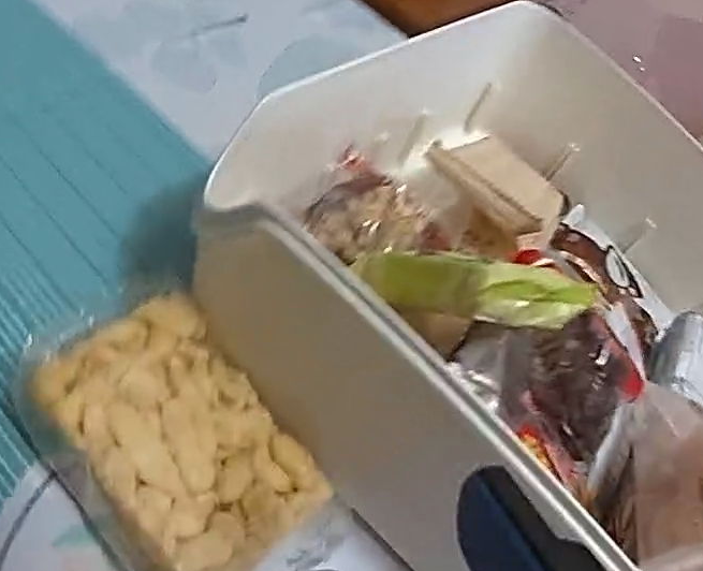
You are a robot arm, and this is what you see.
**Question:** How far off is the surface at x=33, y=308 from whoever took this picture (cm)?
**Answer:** 20.7cm.

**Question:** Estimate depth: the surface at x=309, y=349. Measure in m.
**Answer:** 0.172m.

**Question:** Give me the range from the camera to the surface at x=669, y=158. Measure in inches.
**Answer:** 12.3in.

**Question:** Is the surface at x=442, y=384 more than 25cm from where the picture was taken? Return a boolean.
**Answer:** False

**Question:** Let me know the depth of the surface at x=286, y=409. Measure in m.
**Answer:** 0.196m.

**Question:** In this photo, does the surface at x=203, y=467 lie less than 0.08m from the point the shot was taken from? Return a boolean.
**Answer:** False

